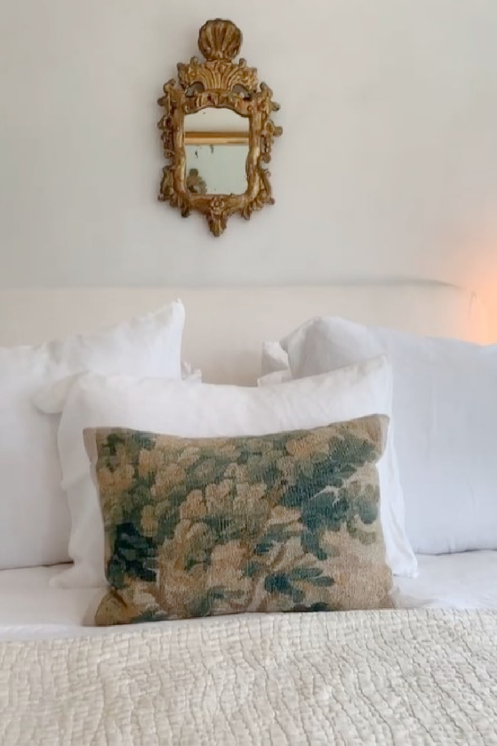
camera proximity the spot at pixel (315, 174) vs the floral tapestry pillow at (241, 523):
floral tapestry pillow at (241, 523)
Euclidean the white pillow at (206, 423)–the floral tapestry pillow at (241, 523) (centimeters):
25
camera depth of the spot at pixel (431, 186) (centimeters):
293
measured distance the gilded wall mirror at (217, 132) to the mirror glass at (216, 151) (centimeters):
4
